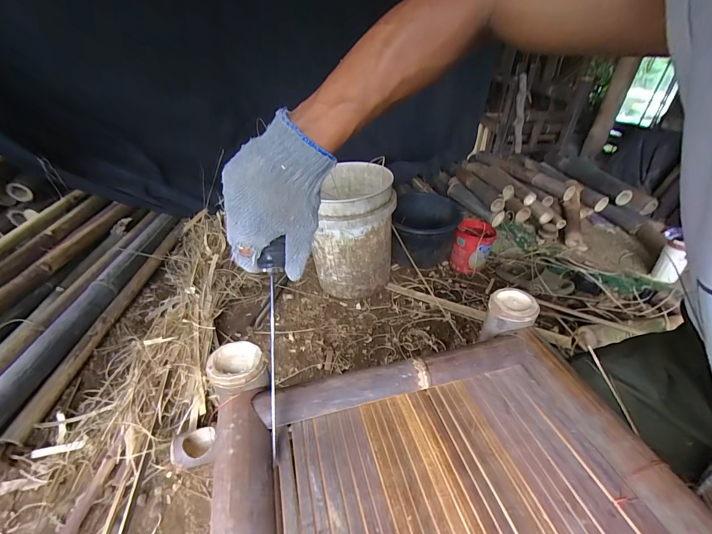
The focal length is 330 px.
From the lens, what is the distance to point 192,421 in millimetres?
736

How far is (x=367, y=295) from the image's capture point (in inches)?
43.22

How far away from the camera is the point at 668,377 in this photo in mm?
423

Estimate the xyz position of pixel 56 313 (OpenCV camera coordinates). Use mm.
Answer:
(-795, 124, 874)

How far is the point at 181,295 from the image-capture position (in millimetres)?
984

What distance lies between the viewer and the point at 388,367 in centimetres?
42.6

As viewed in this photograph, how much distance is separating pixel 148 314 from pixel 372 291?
0.717 meters

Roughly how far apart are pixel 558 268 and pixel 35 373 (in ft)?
5.035

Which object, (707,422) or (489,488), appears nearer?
(489,488)

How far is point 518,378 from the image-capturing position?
430mm

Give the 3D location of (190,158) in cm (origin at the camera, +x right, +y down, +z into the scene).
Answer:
(-69.5, -45.7, 138.5)

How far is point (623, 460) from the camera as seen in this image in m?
0.331

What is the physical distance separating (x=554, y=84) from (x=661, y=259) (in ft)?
5.327

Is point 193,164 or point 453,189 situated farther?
point 453,189

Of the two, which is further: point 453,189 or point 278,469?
point 453,189

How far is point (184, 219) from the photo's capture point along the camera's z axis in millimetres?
1314

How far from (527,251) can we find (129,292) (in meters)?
1.446

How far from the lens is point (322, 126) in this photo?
0.292 m

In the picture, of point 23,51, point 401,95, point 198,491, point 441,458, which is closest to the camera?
point 401,95

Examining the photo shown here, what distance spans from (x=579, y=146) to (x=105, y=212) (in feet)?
8.903

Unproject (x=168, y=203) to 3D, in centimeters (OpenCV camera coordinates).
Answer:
(-73.0, -24.6, 128.4)

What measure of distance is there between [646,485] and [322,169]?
0.428m

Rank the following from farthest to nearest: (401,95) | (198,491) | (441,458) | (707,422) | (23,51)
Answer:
1. (23,51)
2. (198,491)
3. (707,422)
4. (441,458)
5. (401,95)
